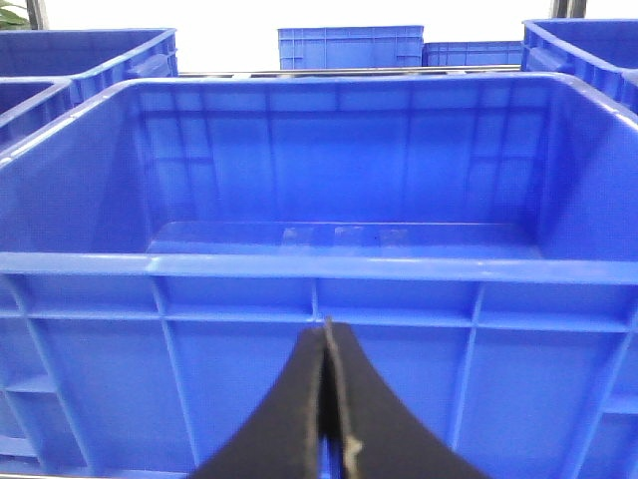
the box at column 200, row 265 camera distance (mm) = 200
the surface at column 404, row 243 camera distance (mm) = 492
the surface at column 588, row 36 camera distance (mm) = 710
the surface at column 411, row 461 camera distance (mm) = 64
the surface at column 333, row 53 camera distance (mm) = 1339
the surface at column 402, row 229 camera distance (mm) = 517
